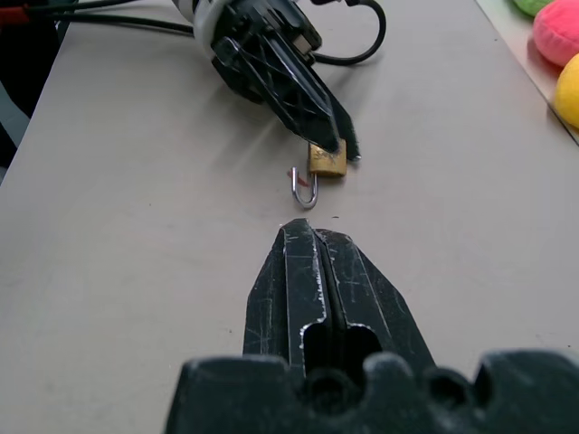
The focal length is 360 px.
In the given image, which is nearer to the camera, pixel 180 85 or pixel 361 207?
pixel 361 207

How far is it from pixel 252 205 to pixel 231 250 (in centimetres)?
3.3

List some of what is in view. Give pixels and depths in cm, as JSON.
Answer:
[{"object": "padlock", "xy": [327, 161], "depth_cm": 22.3}]

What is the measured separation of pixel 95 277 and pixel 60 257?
0.02 meters

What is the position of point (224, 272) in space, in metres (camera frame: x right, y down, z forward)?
(-0.032, 0.030, 0.189)

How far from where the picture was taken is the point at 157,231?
19.7 cm

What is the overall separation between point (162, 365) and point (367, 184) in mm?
159

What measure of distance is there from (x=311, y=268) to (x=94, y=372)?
5.32 inches

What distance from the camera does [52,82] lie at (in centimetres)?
24.1

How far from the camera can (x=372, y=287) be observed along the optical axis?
6.8cm

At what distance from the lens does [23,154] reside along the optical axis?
8.22 inches

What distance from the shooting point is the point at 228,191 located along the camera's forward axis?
0.714ft

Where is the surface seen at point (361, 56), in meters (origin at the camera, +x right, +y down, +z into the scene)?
(0.061, -0.129, 0.289)

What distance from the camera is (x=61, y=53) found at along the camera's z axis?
25.7 centimetres

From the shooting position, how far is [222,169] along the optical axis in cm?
22.6

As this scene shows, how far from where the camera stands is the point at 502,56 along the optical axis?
0.33 meters

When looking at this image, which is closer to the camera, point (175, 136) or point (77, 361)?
point (77, 361)

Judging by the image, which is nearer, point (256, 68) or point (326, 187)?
point (256, 68)
